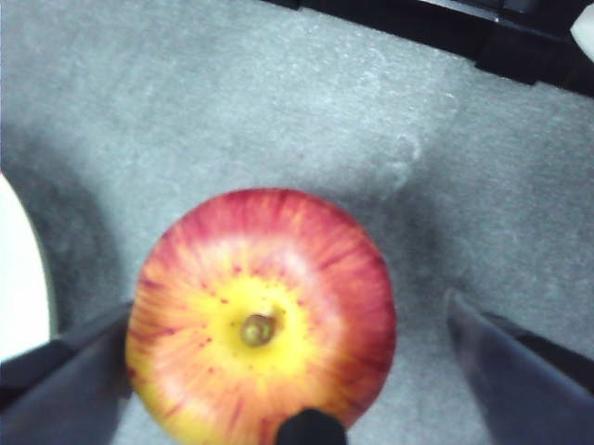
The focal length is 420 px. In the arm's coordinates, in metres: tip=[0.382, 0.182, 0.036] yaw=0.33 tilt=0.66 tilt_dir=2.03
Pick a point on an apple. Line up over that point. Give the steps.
Apple: pixel (261, 320)
Where the gripper would land: (304, 301)
Gap right in the image ≈ -0.006 m
Gap up in the image ≈ -0.008 m
Image right, in the arm's axes = (cos(yaw), sin(yaw)) = (cos(0.33), sin(0.33)) = (0.946, 0.324)
Image up, in the arm's axes = (-sin(yaw), cos(yaw)) = (-0.324, 0.946)
Move = gap right * image right + gap up * image up = -0.006 * (0.946, 0.324) + (-0.008) * (-0.324, 0.946) = (-0.003, -0.010) m
Target = tip + move = (0.382, 0.182) + (-0.003, -0.010) = (0.379, 0.172) m
Length of the move = sqrt((-0.003)^2 + (-0.010)^2) = 0.010 m
Lined up already (within 0.02 m)? 0.010 < 0.02, so yes
